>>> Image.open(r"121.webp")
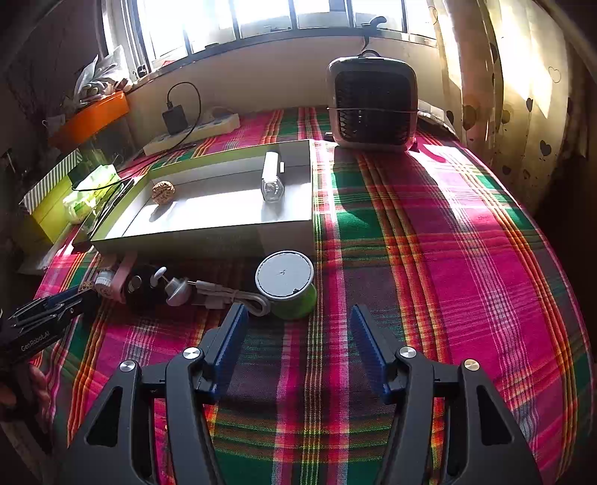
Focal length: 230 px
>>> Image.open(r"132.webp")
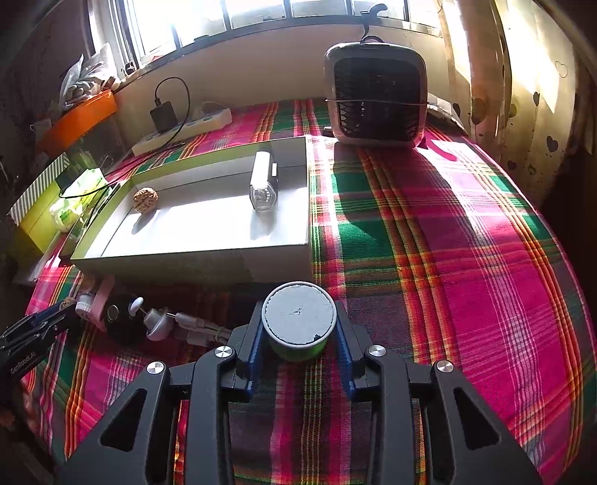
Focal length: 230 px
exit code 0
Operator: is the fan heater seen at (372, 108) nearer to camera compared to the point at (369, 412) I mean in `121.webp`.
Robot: no
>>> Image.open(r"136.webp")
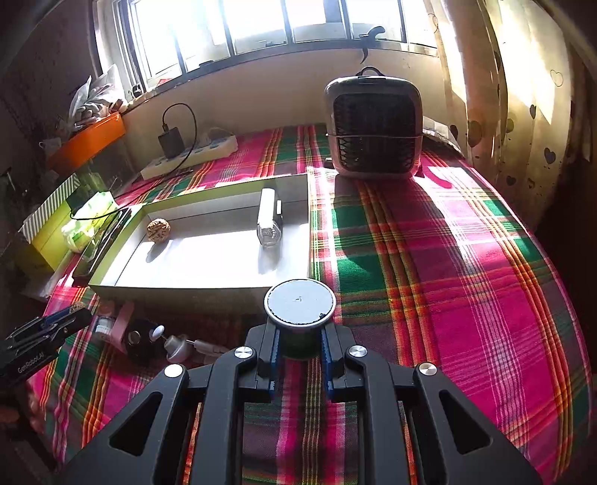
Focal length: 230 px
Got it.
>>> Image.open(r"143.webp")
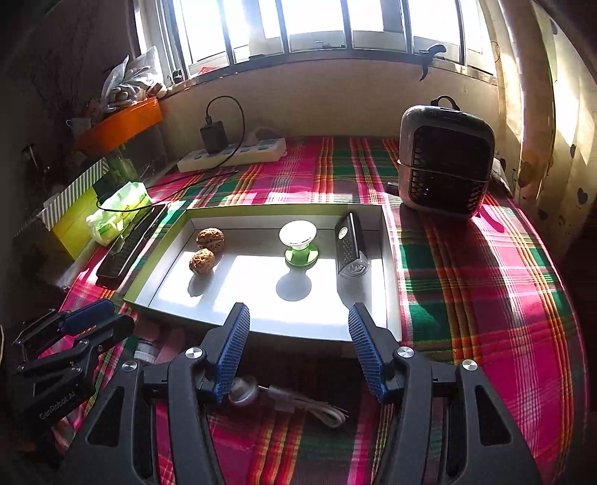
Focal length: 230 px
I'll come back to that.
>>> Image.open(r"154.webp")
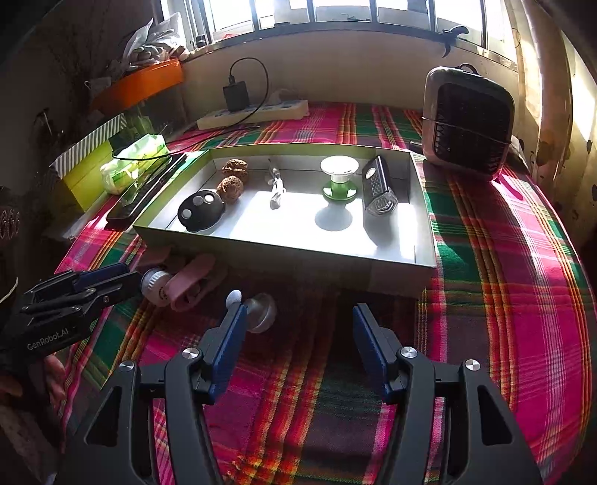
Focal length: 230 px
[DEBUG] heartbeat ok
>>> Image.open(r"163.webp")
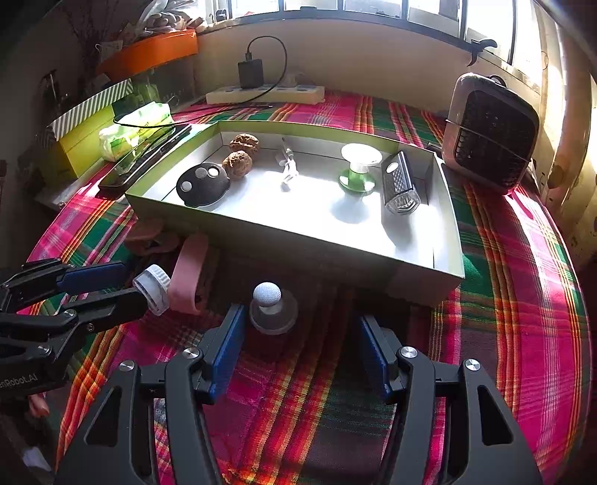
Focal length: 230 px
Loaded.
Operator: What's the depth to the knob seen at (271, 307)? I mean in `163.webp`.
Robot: Approximately 10.7cm.
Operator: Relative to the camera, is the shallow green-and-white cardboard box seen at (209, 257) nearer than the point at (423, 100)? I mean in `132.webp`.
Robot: yes
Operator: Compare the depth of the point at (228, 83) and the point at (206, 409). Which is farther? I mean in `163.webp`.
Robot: The point at (228, 83) lies farther out.
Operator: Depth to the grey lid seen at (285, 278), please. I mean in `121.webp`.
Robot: 12.7cm.
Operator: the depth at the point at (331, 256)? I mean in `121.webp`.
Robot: I'd estimate 17.3cm.
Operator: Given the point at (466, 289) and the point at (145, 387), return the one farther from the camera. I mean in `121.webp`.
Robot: Looks like the point at (466, 289).
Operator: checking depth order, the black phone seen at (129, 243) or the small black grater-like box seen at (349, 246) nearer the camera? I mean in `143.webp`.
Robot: The small black grater-like box is the nearer one.
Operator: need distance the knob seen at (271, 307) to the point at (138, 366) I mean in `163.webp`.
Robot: Approximately 6.7cm.
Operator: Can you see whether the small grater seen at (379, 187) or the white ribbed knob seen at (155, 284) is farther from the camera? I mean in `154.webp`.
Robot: The small grater is the farther one.
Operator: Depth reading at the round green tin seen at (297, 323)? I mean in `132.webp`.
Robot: That's 9.8cm.
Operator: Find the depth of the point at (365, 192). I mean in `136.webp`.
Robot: Roughly 26.0cm from the viewpoint.
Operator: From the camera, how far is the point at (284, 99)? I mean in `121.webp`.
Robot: The camera is 49.1cm from the point at (284, 99).
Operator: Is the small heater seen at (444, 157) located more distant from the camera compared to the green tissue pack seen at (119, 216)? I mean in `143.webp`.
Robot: no
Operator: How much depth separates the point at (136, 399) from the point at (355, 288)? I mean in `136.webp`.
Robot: It's 12.5cm farther away.
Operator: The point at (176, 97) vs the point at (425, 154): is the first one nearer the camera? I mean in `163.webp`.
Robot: no
